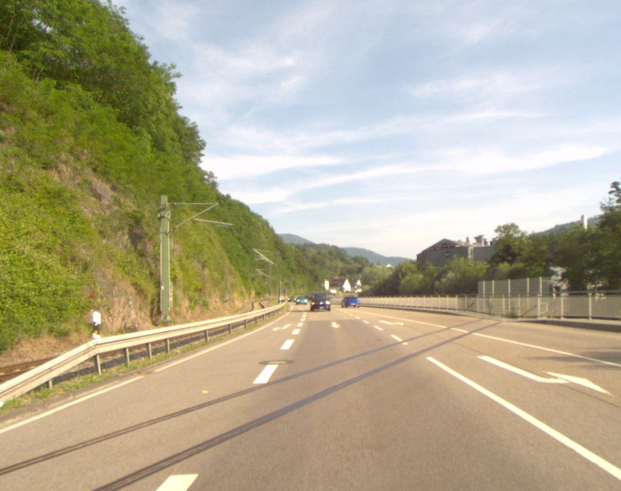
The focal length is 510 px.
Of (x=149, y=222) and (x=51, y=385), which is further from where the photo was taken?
(x=149, y=222)

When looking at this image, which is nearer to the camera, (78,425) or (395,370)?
(78,425)

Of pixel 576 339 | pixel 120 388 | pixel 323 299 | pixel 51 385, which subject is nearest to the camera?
pixel 51 385

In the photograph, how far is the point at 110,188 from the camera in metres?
33.6

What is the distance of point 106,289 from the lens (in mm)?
26054

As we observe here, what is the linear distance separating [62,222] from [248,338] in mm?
11976

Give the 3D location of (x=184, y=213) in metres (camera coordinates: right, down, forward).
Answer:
(-12.40, -2.94, 54.35)

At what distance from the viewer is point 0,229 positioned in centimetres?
2212

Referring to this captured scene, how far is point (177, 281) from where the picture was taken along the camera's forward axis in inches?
1388

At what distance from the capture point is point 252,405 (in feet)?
26.3

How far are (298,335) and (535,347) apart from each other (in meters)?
10.6

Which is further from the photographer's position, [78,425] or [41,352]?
[41,352]

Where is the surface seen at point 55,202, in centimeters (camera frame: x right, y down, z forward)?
(-1208, -189, 2629)

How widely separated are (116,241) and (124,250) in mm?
809

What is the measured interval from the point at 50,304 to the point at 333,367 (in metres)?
14.3

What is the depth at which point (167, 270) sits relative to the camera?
104ft

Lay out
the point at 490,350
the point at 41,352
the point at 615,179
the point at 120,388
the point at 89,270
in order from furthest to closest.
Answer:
the point at 615,179 → the point at 89,270 → the point at 41,352 → the point at 490,350 → the point at 120,388

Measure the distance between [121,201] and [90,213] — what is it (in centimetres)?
365

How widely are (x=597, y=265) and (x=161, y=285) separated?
51.9 meters

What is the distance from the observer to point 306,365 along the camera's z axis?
12.4 meters

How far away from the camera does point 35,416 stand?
784 cm

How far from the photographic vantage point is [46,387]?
915 cm

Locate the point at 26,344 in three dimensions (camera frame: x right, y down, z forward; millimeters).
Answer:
(-9719, 3520, 18505)
